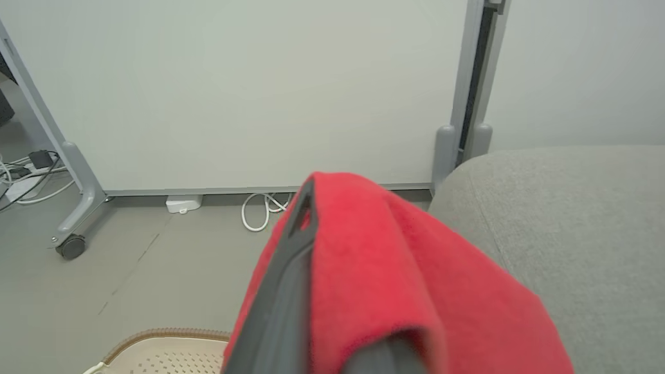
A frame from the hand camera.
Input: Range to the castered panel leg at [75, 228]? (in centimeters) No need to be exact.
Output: 79 centimeters
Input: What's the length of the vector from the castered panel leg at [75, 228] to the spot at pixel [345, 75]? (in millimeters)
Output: 787 millimeters
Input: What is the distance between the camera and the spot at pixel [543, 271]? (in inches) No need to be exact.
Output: 11 inches
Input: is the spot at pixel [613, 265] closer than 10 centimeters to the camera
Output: no
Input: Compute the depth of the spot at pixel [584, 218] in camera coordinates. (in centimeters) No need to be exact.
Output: 30 centimeters
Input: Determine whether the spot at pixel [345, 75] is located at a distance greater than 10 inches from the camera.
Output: yes
